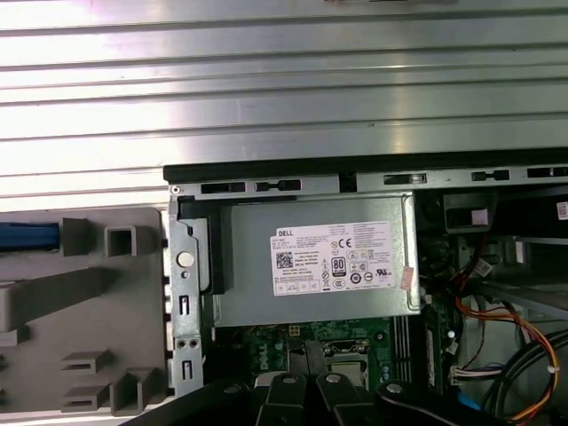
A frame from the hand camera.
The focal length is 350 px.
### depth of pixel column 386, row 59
15.3in

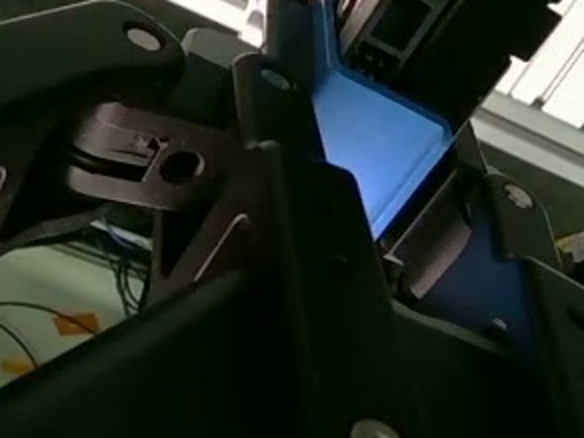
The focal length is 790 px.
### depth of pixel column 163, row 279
4.5in

